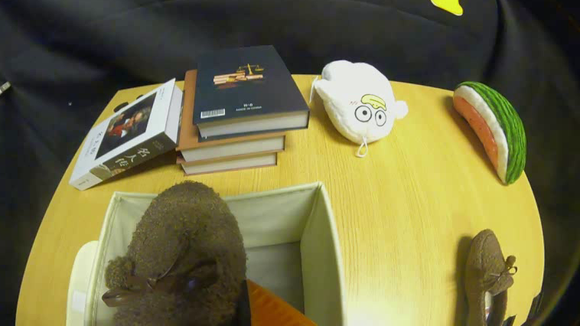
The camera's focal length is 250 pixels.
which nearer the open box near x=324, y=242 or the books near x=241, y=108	open box
